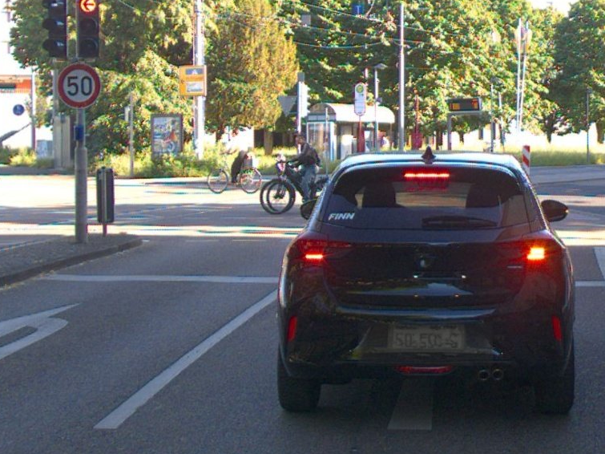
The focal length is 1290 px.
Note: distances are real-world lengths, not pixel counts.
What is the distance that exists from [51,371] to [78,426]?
1840 millimetres

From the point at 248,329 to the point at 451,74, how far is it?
67768 millimetres

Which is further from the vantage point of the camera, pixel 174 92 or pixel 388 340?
pixel 174 92

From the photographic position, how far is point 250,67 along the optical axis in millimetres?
63233

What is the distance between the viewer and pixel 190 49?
6360cm

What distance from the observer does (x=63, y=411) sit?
758 cm

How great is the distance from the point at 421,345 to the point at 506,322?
18.7 inches

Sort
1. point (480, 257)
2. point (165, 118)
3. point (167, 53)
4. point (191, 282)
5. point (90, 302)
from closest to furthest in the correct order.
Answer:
point (480, 257)
point (90, 302)
point (191, 282)
point (165, 118)
point (167, 53)

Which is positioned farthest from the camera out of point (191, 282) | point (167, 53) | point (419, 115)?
point (419, 115)

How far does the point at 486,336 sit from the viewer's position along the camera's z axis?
22.4ft

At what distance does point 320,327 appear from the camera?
23.4 ft

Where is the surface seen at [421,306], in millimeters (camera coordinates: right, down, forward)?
(644, 412, 6990)

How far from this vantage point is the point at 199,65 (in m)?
55.8

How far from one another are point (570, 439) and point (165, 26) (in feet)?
179

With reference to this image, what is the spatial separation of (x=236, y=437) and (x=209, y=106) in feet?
198

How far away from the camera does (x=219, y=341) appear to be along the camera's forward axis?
10178 mm

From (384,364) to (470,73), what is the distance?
235 feet

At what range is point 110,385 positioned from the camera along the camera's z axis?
8.38 metres

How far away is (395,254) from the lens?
696 centimetres

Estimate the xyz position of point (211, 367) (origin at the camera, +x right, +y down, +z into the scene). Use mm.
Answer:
(-601, 905, 8989)

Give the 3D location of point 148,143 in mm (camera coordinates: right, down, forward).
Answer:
(-7341, -3820, 63664)

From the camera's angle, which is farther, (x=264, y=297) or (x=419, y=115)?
(x=419, y=115)

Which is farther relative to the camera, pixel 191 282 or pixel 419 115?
pixel 419 115
